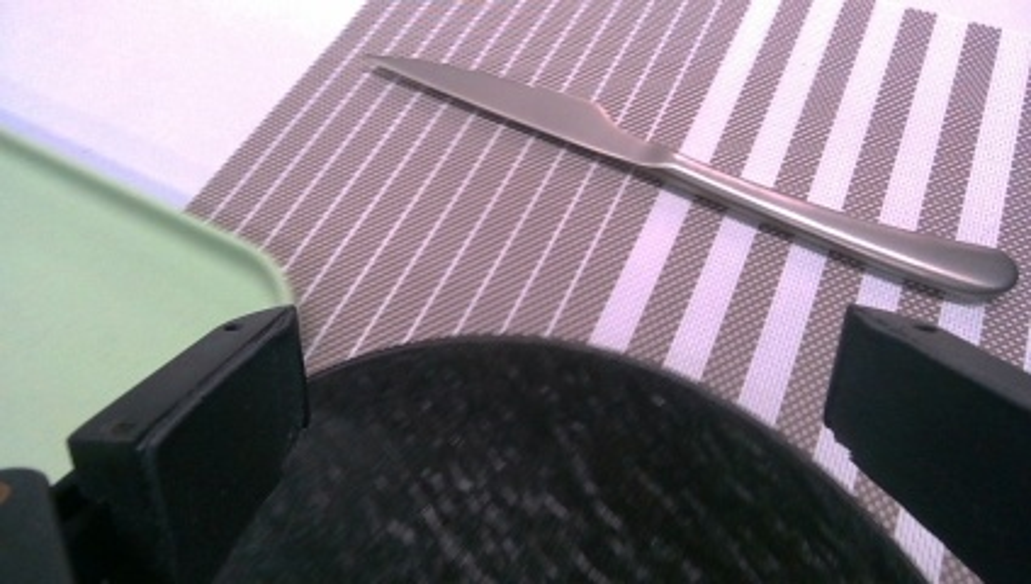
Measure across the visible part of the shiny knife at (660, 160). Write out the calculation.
Physical size ≈ 23.1 cm
Edge pixels: (371, 56), (1009, 287)
Size in the image = √((1009 - 371)² + (287 - 56)²) = 679 px
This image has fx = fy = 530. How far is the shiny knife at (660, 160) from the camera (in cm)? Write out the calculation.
Depth = focal length · physical size / size in the image = 530 · 23.1 / 679 = 18.0 cm
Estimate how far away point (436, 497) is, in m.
0.129
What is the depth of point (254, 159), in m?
0.198
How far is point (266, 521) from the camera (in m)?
0.127
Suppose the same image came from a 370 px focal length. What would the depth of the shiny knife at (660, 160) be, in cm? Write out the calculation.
Depth = focal length · physical size / size in the image = 370 · 23.1 / 679 = 12.6 cm
